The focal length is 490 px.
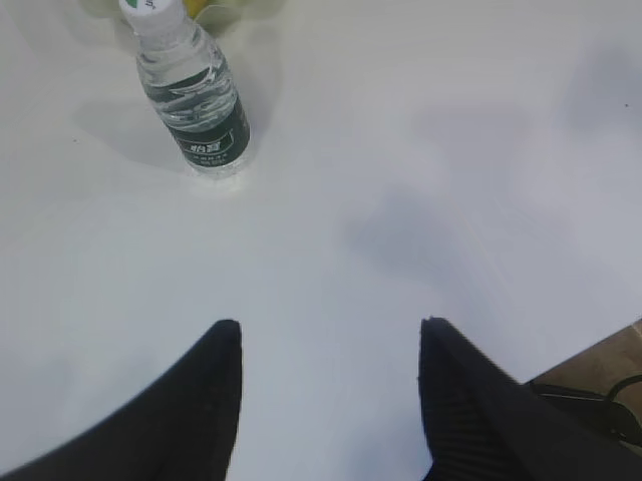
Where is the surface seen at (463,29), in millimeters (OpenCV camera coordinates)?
(137, -187, 478)

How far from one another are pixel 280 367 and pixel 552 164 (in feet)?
0.926

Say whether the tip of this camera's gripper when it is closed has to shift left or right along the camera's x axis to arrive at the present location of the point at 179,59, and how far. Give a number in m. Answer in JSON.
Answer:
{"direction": "left", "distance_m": 0.088}

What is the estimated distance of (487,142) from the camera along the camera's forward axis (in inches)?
17.05

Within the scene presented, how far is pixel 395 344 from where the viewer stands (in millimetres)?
374

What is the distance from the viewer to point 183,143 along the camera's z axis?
0.373 metres

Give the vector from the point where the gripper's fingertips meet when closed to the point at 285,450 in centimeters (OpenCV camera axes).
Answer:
(-2.8, 12.8, 23.0)

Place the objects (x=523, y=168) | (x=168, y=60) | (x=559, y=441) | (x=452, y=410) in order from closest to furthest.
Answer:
(x=559, y=441) < (x=452, y=410) < (x=168, y=60) < (x=523, y=168)

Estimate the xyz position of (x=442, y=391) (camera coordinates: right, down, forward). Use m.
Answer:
(0.024, 0.034, 0.100)

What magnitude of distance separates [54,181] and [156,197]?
0.092 m

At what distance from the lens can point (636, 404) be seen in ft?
3.299

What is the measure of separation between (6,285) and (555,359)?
1.409 ft

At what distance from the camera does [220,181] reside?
427 mm

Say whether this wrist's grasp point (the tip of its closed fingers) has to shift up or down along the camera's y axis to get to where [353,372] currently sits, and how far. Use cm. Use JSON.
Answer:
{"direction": "down", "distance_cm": 7.9}

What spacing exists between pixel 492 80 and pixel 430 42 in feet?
0.227

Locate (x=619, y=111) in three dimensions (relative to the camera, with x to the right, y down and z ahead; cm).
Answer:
(26.4, -10.0, 44.1)

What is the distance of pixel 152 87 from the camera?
31.8 cm

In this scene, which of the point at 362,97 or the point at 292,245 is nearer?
the point at 292,245

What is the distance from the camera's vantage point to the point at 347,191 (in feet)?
1.378

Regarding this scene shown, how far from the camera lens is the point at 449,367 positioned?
95 millimetres

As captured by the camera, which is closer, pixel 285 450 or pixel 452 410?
pixel 452 410

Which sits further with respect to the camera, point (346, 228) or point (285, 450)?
point (346, 228)

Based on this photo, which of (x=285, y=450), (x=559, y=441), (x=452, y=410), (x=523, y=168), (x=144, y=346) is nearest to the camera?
(x=559, y=441)

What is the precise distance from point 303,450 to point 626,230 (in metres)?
0.305

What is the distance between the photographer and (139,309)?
0.389 metres

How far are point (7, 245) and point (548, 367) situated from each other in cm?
43.8

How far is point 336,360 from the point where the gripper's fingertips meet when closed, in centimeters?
26.0
